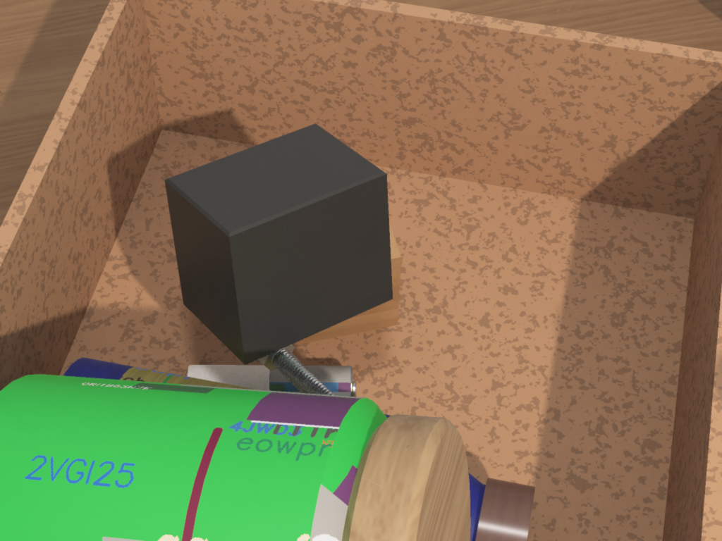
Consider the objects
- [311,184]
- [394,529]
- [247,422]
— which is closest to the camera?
[394,529]

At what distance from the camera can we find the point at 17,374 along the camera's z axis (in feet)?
1.36

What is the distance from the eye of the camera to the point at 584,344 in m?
0.46

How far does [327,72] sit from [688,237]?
0.13 m

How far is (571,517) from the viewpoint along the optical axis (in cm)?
42.4

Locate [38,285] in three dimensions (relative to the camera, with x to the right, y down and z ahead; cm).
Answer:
(-9.4, 0.4, 42.0)

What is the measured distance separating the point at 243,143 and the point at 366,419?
0.727 feet

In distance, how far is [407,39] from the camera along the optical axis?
18.06 inches

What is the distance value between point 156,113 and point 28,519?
23.6cm

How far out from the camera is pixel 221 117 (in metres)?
0.51

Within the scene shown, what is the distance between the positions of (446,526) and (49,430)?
0.291 feet

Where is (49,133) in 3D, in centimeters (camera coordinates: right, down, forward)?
(-9.0, -4.0, 41.8)

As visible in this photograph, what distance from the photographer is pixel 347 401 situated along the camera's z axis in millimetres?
314

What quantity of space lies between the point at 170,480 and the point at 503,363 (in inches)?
7.18

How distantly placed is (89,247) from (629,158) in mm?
179

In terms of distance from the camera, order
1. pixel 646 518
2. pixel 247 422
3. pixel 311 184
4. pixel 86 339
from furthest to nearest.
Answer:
pixel 86 339 > pixel 646 518 > pixel 311 184 > pixel 247 422

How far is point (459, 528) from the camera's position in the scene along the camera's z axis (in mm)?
332

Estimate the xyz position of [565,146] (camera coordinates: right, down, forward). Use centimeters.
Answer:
(6.8, -4.1, 48.1)

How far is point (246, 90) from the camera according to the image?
1.617 ft

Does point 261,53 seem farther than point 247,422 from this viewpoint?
Yes

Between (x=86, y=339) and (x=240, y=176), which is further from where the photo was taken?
(x=86, y=339)

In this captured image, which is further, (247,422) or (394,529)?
(247,422)

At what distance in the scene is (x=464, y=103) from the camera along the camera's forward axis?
1.560 feet
